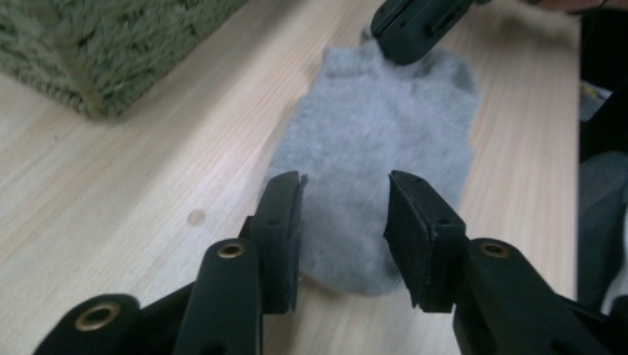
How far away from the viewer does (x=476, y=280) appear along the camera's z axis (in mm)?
63

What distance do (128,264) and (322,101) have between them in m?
0.097

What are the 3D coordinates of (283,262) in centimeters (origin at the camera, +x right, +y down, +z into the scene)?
(-0.7, 1.9, 7.0)

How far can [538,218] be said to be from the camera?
5.94 inches

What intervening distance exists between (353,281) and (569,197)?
13.3 cm

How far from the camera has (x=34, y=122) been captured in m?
0.120

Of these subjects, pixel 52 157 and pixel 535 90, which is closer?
pixel 52 157

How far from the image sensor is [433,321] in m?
0.118

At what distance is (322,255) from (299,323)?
1.11 inches

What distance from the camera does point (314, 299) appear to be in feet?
0.366

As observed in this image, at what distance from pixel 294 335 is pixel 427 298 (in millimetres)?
51

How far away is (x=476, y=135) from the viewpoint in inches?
6.59

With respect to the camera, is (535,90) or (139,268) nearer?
(139,268)

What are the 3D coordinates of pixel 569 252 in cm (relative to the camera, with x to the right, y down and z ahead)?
(11.6, 3.4, 14.6)

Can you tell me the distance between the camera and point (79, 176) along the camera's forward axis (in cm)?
11.4

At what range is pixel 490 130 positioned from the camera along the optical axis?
171 millimetres

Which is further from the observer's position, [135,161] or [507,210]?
[507,210]
